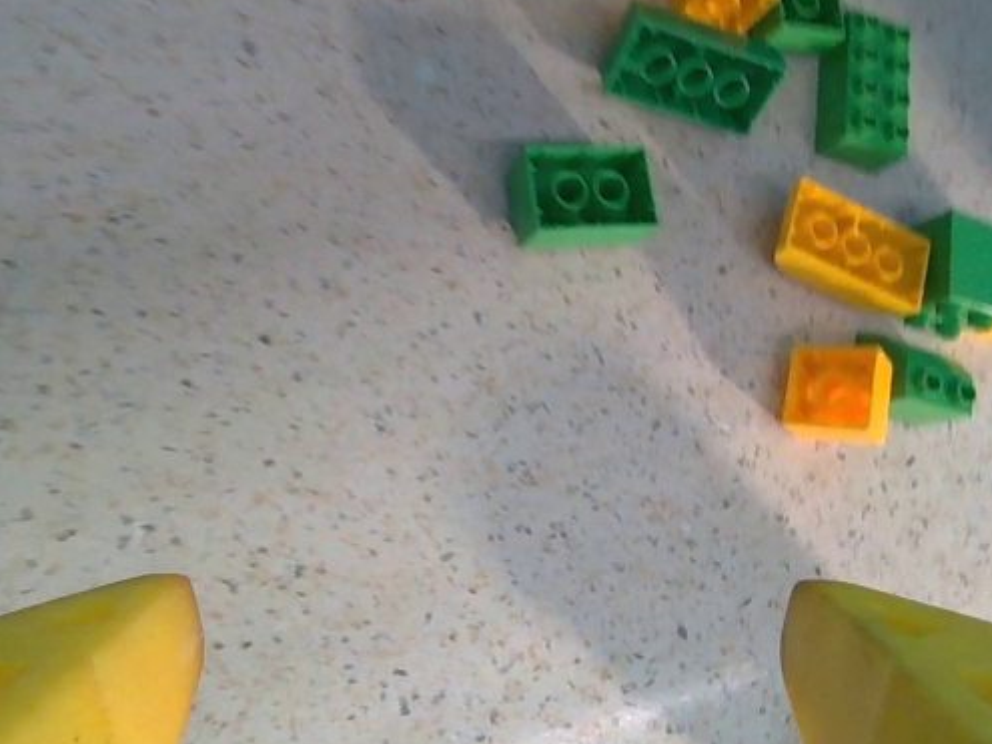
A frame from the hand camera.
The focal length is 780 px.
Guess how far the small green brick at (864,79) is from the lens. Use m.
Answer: 0.322 m
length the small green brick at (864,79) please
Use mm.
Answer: 65 mm
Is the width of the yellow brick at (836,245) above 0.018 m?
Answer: yes
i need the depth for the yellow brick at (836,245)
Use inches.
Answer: 12.0 in
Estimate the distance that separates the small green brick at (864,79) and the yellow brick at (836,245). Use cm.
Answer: 7.6 cm
